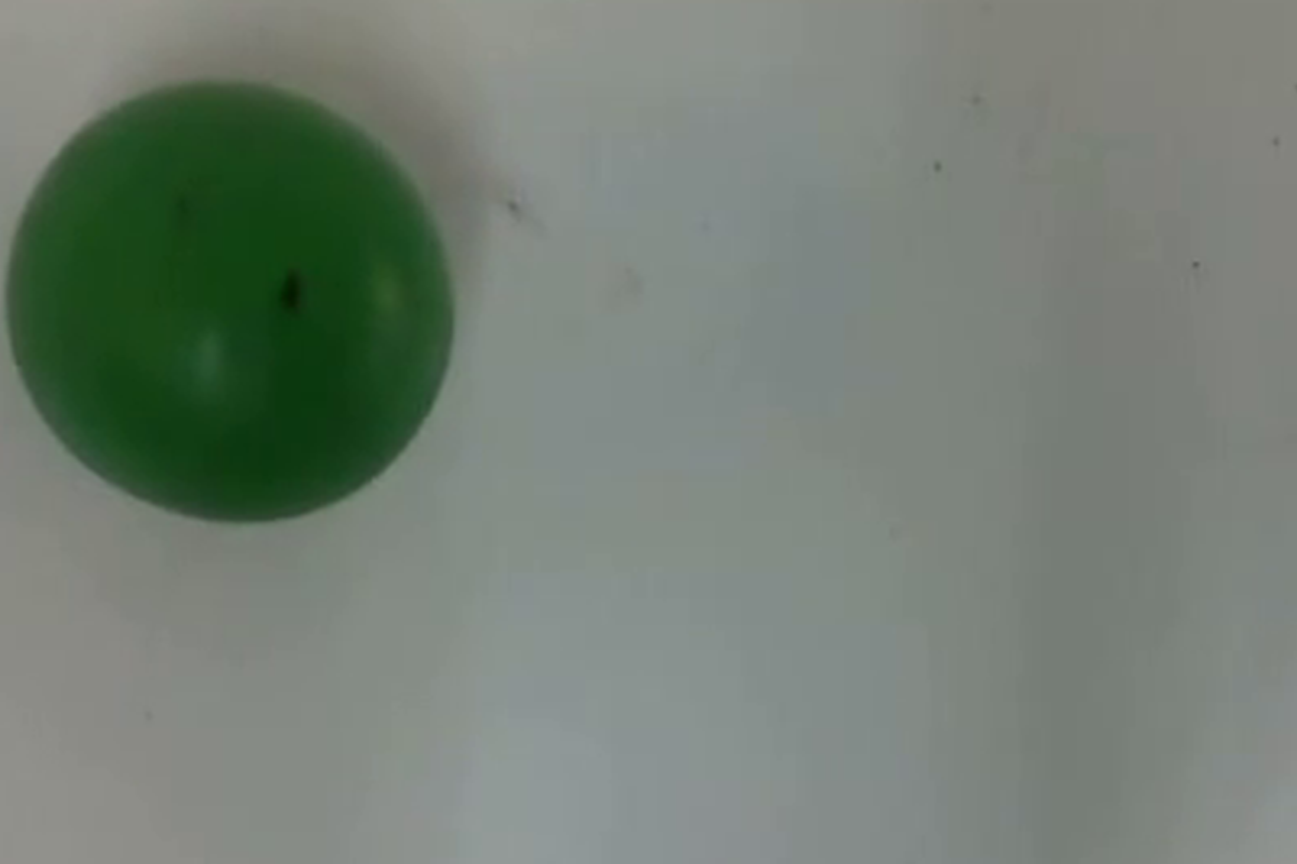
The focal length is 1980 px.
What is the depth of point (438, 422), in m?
0.240
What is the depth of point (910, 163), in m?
0.267
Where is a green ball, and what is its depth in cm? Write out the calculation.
Location: (231, 302)
Opposite edges: (136, 492), (327, 110)
Size in the image = √((327 − 136)² + (492 − 110)²) = 427 px
True size ≈ 4.3 cm
Depth = focal length × true size ÷ size in the image = 1980 × 4.3 ÷ 427 = 19.9 cm
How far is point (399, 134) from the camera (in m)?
0.232
